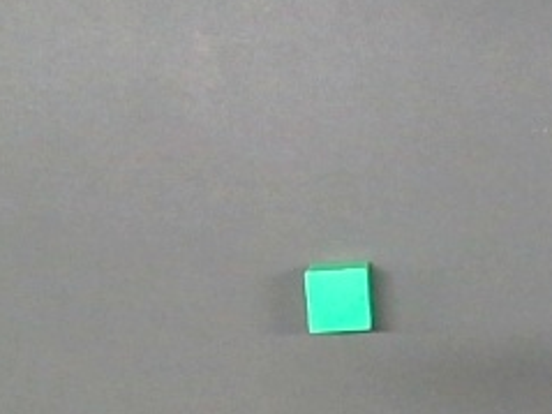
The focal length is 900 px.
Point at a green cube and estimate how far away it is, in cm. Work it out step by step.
Location: (336, 290)
Endpoints: (336, 265), (340, 332)
Size in pixels = √((340 − 336)² + (332 − 265)²) = 67 px
True size ≈ 3.9 cm
Depth = focal length × true size ÷ size in pixels = 900 × 3.9 ÷ 67 = 52.4 cm
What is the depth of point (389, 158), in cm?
52.3
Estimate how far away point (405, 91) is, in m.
0.517
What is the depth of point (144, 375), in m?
0.548
